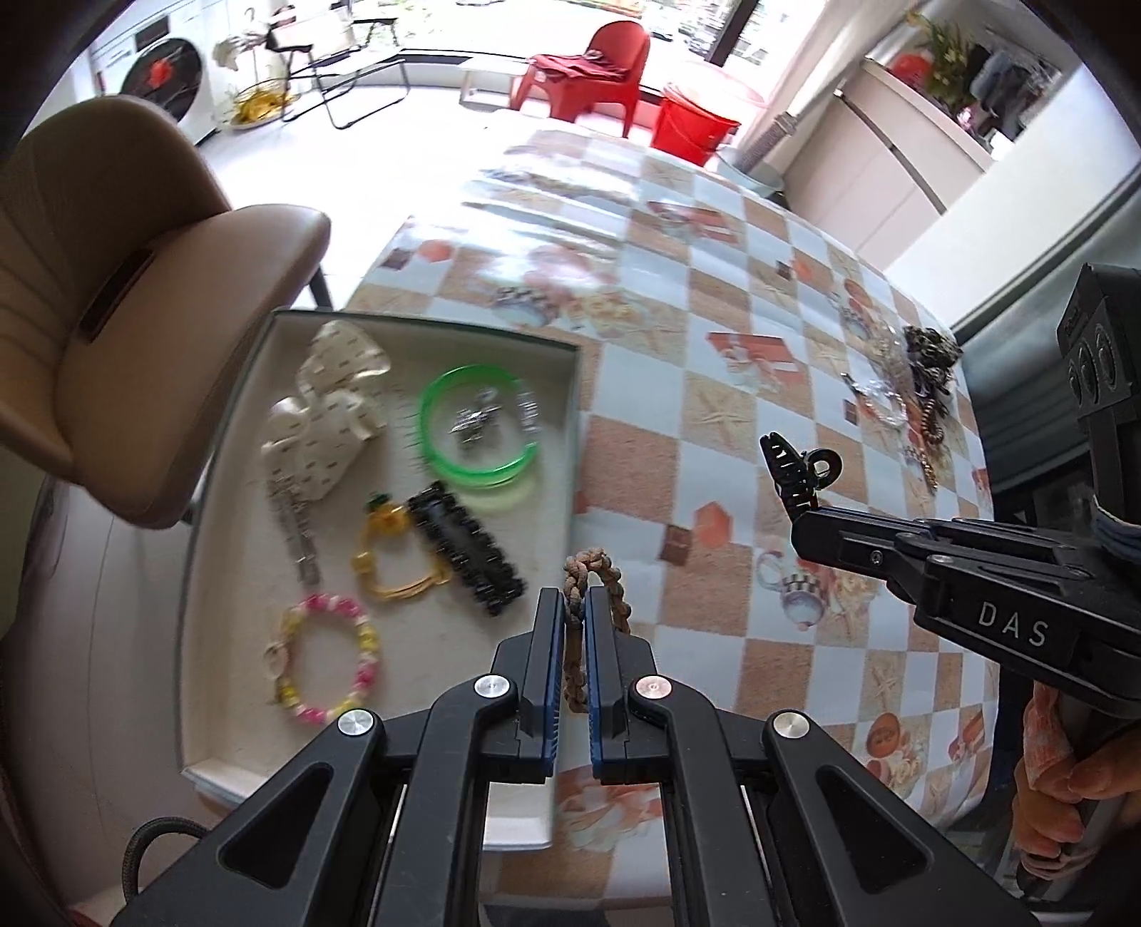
Q: camera to the white scrunchie distance pls
Options: 2.2 inches | 5.2 inches | 8.1 inches | 3.4 inches
A: 8.1 inches
Q: camera to the black hair clip distance pls
Options: 13.0 inches | 18.5 inches | 9.2 inches | 26.3 inches
A: 9.2 inches
Q: camera to the shallow white tray distance pls
Options: 2.4 inches | 4.2 inches | 1.3 inches | 7.5 inches
A: 7.5 inches
Q: Quick check: width of the black hair clip?
Options: 1.1 inches | 2.1 inches
A: 1.1 inches
Q: The black hair clip length?
Options: 3.2 inches | 5.6 inches
A: 3.2 inches
